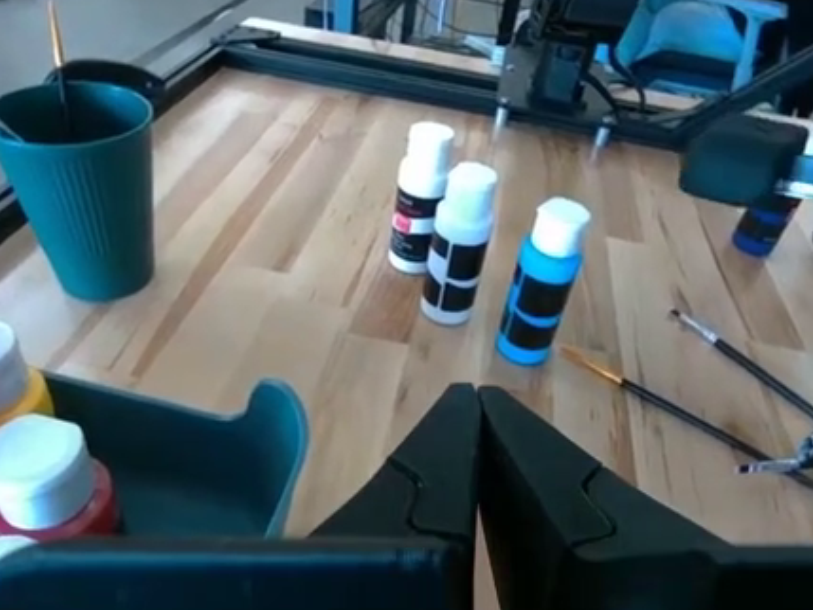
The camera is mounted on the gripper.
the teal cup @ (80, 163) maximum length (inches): 4.8
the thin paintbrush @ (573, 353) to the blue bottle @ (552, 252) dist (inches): 3.4
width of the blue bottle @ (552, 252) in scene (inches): 1.2
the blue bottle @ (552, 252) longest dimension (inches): 4.0
